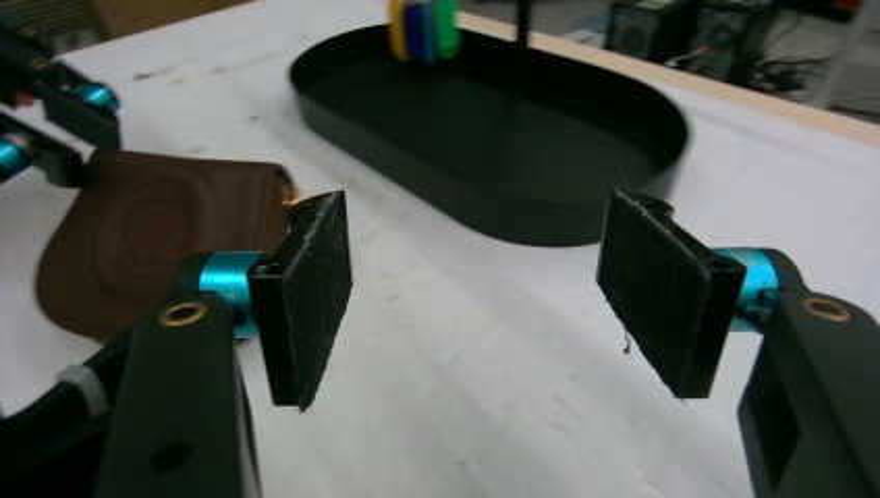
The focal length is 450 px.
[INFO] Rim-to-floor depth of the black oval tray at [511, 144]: 0.028 m
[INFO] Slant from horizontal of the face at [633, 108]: 81°
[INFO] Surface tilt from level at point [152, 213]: 24°
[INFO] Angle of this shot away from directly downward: 46°
